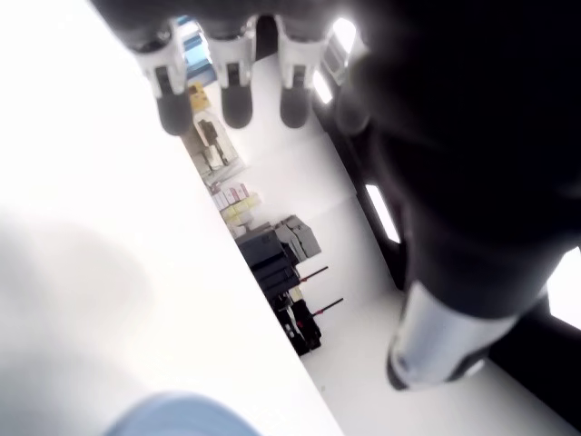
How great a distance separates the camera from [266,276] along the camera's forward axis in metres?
3.642

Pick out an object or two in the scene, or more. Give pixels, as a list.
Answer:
- plate [182, 416]
